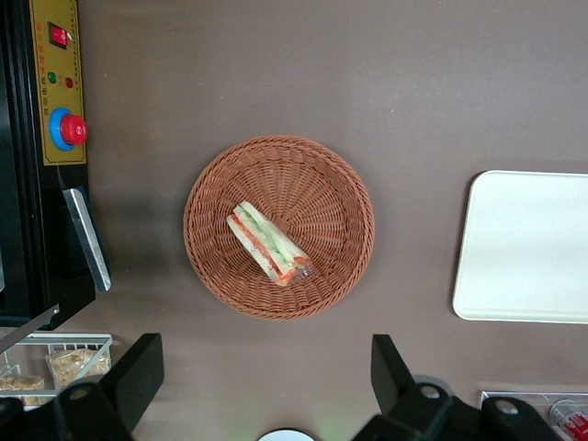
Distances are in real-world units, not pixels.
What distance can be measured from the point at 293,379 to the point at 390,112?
20.02 inches

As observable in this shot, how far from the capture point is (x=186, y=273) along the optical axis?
62.3 cm

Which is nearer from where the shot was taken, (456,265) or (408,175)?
(408,175)

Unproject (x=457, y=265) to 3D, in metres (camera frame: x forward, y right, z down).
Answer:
(0.617, 0.281, 0.069)

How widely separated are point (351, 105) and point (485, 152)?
0.231 meters

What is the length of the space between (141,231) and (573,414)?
2.778 ft

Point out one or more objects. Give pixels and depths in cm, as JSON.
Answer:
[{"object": "basket", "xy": [321, 175], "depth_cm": 56.7}]

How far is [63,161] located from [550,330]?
0.855 metres

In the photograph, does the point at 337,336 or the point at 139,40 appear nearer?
the point at 139,40

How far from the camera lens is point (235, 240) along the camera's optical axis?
23.44 inches

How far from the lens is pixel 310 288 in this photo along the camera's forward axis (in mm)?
599

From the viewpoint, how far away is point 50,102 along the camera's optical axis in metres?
0.469

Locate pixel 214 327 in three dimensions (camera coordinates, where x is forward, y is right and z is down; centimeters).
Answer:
(64.9, -14.9, 18.6)

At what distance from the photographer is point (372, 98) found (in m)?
0.553

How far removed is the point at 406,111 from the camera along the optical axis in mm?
557

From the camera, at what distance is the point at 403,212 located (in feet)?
1.957

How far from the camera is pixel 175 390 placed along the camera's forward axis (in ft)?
2.234
